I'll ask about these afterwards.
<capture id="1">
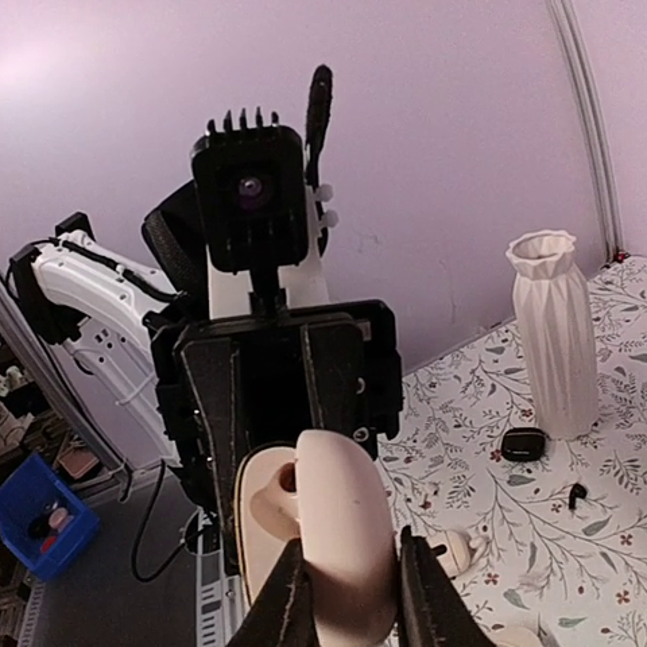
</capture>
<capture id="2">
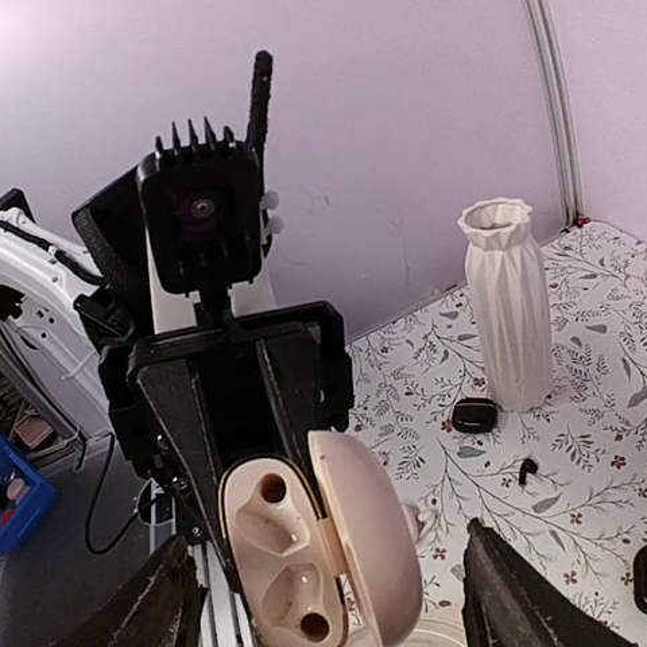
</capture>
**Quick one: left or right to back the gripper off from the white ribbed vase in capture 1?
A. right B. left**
B

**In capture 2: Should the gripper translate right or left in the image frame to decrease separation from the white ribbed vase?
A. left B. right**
B

